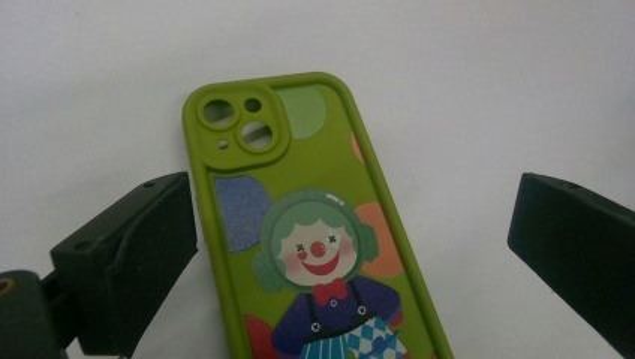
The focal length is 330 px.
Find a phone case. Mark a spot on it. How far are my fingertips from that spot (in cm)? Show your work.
Where the fingertips would meet: pixel (347, 198), depth ~ 11.2 cm
Phone case: pixel (325, 296), depth ~ 11.8 cm
Forward = object depth - fingertip depth = 11.8 - 11.2 = 0.6 cm
Right of the fingertips ~ -0.7 cm
Down from the fingertips ~ 3.6 cm
Straight-line distance = sqrt(forward**2 + right**2 + down**2) = sqrt(0.6**2 + (-0.7)**2 + 3.6**2) = 3.7 cm
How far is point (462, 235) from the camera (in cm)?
15.1
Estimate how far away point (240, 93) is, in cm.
14.1
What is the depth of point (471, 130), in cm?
17.5
